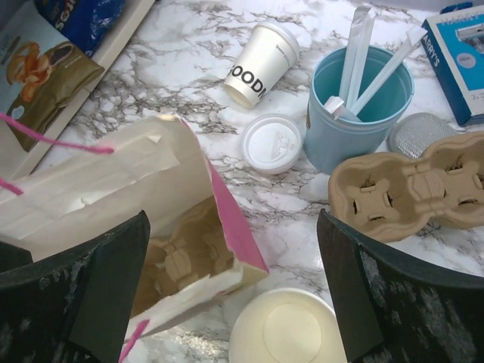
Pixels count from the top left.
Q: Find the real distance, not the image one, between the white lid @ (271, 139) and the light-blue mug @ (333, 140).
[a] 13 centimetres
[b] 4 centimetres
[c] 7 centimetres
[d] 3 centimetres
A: [a]
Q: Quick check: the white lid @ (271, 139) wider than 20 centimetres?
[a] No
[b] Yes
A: [a]
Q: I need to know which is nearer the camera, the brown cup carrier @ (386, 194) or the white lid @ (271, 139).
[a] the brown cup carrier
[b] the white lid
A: [a]
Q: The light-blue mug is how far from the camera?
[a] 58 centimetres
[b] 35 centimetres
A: [b]
